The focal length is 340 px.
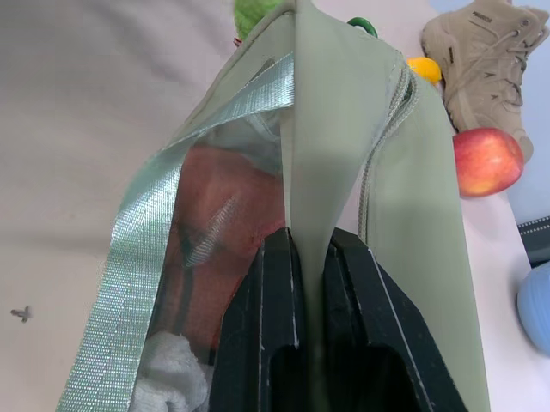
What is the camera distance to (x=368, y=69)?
0.113 meters

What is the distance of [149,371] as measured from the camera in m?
0.094

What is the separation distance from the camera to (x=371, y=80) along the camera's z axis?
111 millimetres

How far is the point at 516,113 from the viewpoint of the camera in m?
0.445

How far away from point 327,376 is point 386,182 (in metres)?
0.070

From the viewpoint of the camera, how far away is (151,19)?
0.883 feet

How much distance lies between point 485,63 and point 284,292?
0.515 meters

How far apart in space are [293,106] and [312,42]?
2.5cm

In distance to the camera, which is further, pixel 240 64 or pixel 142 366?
pixel 240 64

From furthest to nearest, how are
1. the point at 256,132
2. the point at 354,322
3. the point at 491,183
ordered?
1. the point at 491,183
2. the point at 256,132
3. the point at 354,322

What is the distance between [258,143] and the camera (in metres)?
0.139

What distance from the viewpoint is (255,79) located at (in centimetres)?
11.5

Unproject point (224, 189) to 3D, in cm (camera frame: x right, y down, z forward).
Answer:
(-2.0, -0.6, 14.4)

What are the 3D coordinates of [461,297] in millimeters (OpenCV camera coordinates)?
(65, 32, 114)

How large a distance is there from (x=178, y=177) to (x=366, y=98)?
0.224 ft

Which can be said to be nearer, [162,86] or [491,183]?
[162,86]

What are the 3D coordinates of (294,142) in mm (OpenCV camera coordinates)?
(6, -16, 89)

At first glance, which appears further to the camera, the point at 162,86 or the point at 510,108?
the point at 510,108

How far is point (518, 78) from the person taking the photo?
448 millimetres

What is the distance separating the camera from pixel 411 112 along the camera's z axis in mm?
129

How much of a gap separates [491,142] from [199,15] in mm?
326

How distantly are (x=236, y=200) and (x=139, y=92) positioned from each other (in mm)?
147

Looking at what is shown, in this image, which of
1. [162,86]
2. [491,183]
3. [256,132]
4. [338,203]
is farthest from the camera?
[491,183]
